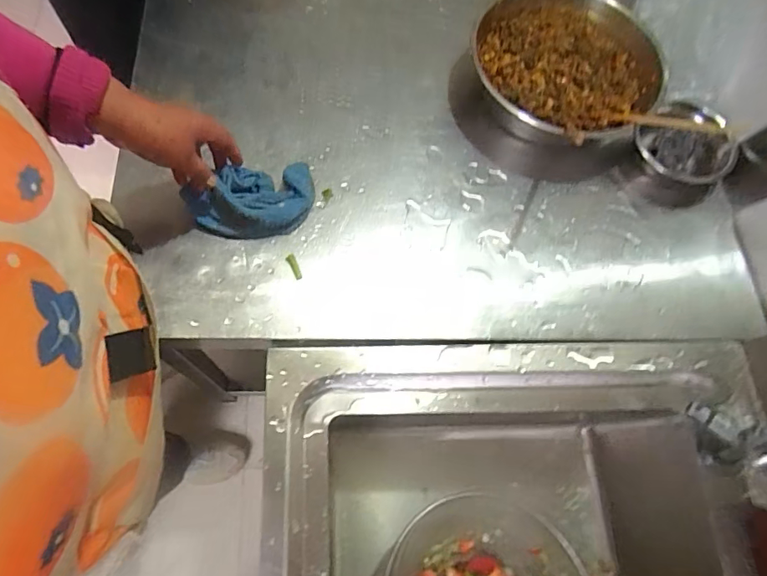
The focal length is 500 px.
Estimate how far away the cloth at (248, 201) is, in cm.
60.3
